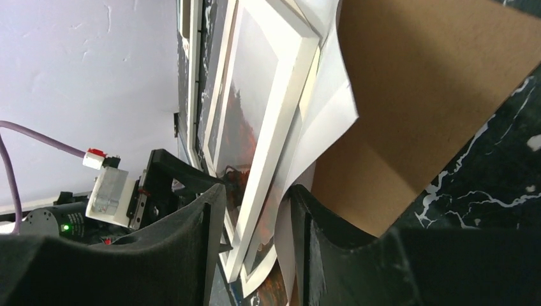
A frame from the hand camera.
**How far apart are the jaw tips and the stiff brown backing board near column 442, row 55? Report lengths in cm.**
Right now, the stiff brown backing board near column 442, row 55 is 11.0 cm from the gripper tips.

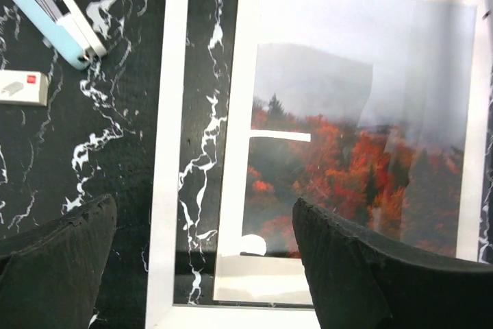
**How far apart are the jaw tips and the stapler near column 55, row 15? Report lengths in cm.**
Right now, the stapler near column 55, row 15 is 25.7 cm from the gripper tips.

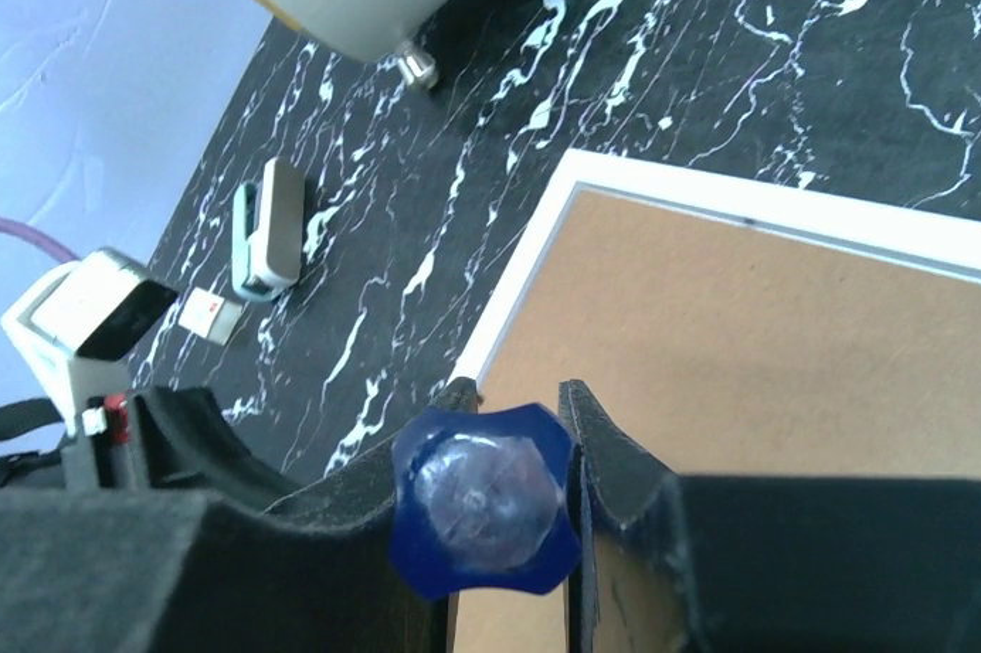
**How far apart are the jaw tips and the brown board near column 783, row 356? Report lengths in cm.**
Right now, the brown board near column 783, row 356 is 10.8 cm from the gripper tips.

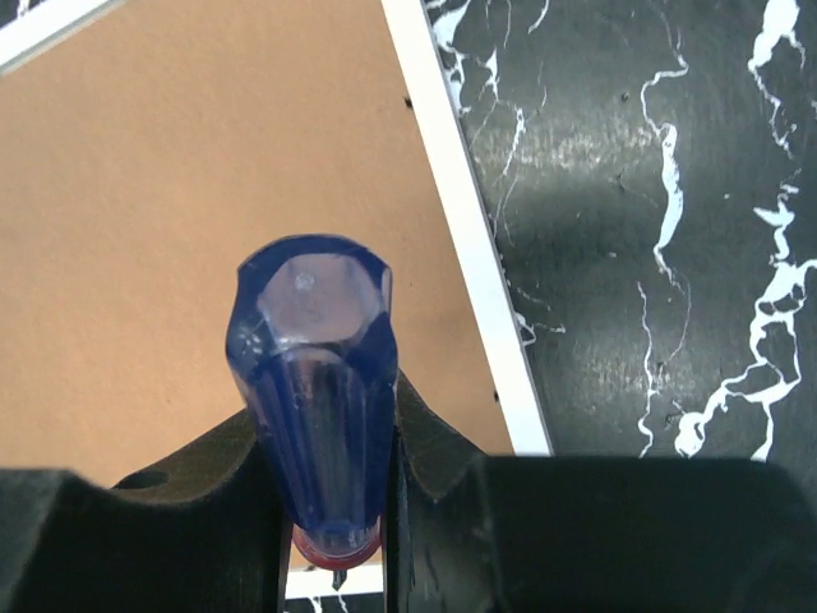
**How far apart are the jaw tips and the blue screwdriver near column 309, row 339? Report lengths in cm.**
Right now, the blue screwdriver near column 309, row 339 is 8.2 cm from the gripper tips.

